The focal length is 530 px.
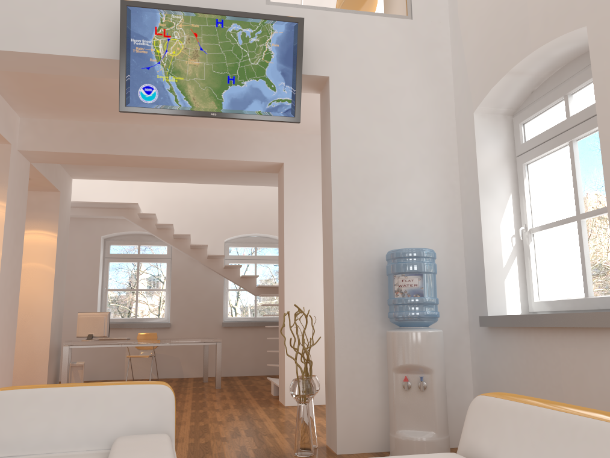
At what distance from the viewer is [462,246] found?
175 inches

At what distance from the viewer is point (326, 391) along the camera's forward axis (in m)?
4.31

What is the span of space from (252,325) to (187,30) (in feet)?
23.0

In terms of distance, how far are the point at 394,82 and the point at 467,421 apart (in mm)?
3106

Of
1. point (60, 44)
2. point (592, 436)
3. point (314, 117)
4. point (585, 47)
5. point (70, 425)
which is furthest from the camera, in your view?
point (314, 117)

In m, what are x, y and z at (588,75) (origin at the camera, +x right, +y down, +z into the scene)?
(1.86, -1.01, 3.50)

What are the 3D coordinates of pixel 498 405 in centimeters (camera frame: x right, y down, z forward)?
(77, 70, 211)

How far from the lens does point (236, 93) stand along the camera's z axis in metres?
4.17

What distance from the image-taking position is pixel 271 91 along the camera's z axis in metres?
4.22

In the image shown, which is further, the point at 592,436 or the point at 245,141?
the point at 245,141

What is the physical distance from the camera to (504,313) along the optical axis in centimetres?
407

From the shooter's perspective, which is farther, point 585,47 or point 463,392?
point 463,392

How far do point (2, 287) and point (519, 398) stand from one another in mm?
5636

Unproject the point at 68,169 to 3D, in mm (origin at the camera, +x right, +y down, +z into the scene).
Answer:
(-3727, -934, 8405)

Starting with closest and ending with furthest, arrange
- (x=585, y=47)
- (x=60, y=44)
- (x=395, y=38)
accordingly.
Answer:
(x=585, y=47)
(x=60, y=44)
(x=395, y=38)

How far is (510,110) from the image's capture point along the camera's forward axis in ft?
14.2

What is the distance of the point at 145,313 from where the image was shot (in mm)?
11946

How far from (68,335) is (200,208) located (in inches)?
131

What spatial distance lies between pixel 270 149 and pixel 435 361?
153 inches

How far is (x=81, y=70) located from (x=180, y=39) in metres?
0.91

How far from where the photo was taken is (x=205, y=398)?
23.3 feet

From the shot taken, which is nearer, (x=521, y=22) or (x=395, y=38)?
(x=521, y=22)

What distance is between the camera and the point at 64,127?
6.38 metres
